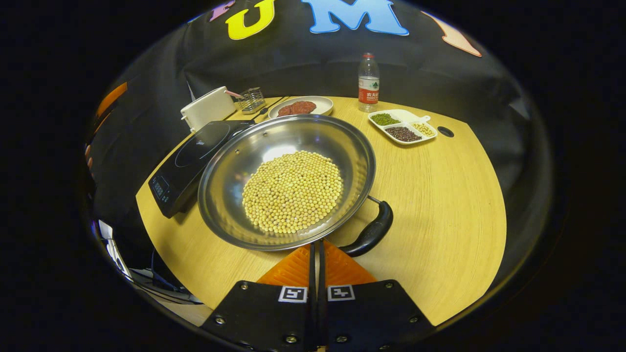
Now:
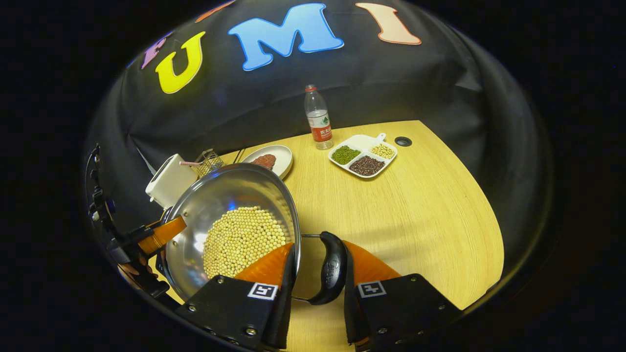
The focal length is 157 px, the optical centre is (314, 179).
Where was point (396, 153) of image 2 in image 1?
[436, 136]
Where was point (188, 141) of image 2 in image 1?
[238, 79]
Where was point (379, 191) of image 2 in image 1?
[408, 159]
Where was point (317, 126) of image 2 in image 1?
[365, 87]
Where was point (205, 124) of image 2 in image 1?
[259, 69]
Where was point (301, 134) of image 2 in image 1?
[347, 96]
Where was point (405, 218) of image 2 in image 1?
[426, 193]
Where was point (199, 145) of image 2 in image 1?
[248, 84]
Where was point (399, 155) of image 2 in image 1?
[438, 139]
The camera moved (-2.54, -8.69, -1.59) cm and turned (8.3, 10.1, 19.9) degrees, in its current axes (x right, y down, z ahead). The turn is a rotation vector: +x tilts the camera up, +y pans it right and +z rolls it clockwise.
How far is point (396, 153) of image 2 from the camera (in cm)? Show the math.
Same point in image 1: (436, 136)
Lens distortion: too large to triangulate
Depth: about 38.9 cm
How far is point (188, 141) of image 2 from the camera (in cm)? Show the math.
Same point in image 1: (238, 79)
Lens distortion: too large to triangulate
Depth: about 56.7 cm
